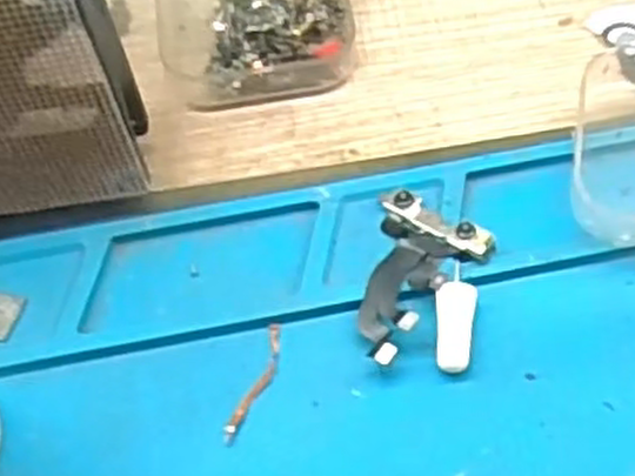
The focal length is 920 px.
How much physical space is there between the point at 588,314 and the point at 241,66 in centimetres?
13.2

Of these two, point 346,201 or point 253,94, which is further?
point 253,94

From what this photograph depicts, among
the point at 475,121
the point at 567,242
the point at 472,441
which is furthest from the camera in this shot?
the point at 475,121

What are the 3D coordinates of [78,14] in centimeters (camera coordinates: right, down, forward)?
(-5.4, -5.0, 21.9)

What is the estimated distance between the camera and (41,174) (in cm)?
26.1

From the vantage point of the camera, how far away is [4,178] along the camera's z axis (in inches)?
10.24

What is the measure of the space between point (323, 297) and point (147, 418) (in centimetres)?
5.6

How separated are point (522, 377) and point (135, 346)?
10.4 cm

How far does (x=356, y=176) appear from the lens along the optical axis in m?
0.271

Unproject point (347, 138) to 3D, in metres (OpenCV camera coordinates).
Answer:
(0.010, -0.031, 0.291)

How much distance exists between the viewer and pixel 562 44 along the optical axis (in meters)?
0.301

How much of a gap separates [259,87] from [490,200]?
0.284 feet

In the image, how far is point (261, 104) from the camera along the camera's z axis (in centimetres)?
30.1

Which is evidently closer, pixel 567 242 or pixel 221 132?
pixel 567 242

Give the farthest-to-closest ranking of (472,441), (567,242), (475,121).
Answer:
(475,121) → (567,242) → (472,441)

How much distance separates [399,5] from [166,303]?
0.443 ft

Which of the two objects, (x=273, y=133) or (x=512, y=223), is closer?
(x=512, y=223)

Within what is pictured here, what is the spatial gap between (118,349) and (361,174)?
0.279 ft

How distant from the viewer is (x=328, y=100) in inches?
11.81

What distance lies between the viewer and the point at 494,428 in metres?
0.227

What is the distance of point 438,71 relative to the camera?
302 millimetres

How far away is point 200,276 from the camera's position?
26.2cm

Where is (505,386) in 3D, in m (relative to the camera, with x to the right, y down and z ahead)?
(0.049, 0.039, 0.233)
